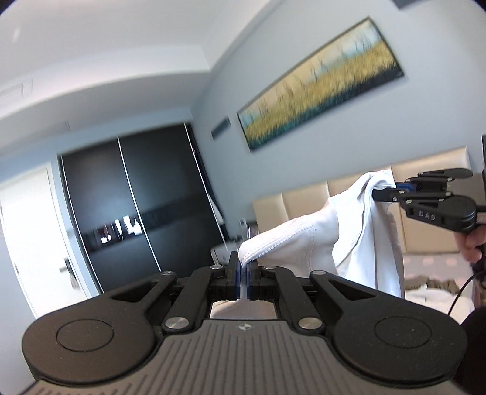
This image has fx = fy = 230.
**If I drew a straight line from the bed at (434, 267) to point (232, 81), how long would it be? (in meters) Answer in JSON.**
{"answer_m": 2.12}

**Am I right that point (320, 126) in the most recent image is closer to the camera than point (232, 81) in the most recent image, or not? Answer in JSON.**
{"answer": true}

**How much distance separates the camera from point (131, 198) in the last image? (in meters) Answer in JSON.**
{"answer_m": 2.34}

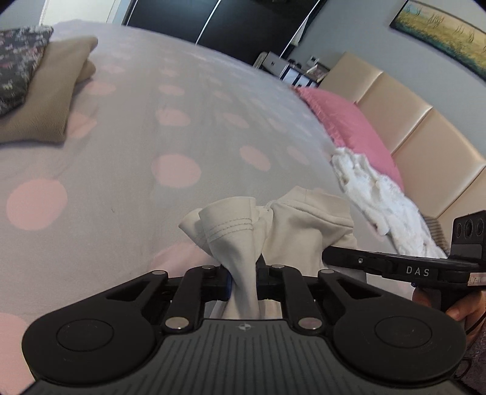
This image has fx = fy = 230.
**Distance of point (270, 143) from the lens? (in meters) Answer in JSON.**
{"answer_m": 0.51}

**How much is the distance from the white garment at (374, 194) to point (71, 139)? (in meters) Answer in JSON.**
{"answer_m": 0.71}

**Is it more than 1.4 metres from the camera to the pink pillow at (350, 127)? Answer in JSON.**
{"answer": false}

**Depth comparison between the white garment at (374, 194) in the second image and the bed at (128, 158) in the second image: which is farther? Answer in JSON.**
{"answer": "white garment"}

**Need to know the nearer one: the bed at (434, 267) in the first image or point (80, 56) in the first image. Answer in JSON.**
{"answer": "bed at (434, 267) in the first image"}

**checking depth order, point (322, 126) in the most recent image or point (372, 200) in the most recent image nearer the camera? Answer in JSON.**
{"answer": "point (372, 200) in the most recent image"}

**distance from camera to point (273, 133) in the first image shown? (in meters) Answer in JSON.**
{"answer_m": 1.73}

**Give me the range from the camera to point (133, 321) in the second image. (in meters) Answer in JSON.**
{"answer_m": 0.06}

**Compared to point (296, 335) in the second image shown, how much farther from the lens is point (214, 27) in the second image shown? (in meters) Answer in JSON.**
{"answer_m": 1.59}

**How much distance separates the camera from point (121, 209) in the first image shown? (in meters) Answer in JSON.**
{"answer_m": 2.26}

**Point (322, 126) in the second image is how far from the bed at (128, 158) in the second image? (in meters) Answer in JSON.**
{"answer_m": 0.95}

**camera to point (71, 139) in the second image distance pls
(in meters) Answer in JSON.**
{"answer_m": 0.22}

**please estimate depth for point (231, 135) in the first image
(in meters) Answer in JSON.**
{"answer_m": 2.18}

